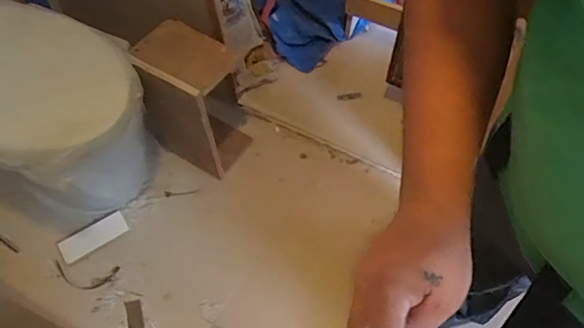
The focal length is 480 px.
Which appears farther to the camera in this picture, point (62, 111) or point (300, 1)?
point (300, 1)

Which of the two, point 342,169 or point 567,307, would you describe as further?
point 342,169

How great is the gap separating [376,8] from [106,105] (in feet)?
3.08

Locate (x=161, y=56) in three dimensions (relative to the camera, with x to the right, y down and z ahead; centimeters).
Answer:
(-30.8, -25.4, 114.6)

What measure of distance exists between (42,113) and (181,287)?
55.7 centimetres

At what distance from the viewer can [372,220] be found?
136.3cm

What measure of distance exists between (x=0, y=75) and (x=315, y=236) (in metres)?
0.89

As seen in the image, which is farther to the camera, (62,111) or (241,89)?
(241,89)

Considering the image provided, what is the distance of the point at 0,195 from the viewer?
1447mm

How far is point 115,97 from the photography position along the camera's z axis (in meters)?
1.08

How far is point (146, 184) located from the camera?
1452mm

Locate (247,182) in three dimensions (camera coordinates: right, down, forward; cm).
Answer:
(-13.2, 5.7, 144.4)

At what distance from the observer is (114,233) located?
4.521ft

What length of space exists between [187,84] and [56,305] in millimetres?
661

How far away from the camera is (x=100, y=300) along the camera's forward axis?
4.161 ft

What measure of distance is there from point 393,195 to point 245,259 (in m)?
0.46

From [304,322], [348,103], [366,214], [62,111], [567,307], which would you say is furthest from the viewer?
[348,103]

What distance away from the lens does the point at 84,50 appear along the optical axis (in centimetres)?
113.4

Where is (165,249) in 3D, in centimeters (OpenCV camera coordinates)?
(-35.3, 24.0, 135.8)

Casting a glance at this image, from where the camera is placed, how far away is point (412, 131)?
0.38m

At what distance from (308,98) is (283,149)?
21.1cm

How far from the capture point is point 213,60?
1.17m

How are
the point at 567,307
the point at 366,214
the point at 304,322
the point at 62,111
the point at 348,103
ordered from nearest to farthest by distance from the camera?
the point at 567,307 < the point at 62,111 < the point at 304,322 < the point at 366,214 < the point at 348,103
